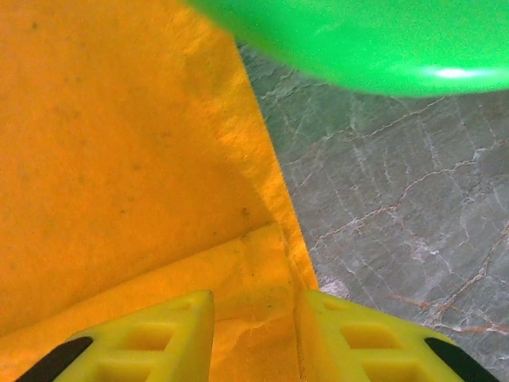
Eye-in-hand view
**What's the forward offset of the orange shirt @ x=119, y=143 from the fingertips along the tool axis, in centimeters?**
About 5.4 cm.

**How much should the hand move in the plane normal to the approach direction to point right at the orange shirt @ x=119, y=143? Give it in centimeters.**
Left: 5.7 cm; up: 3.3 cm.

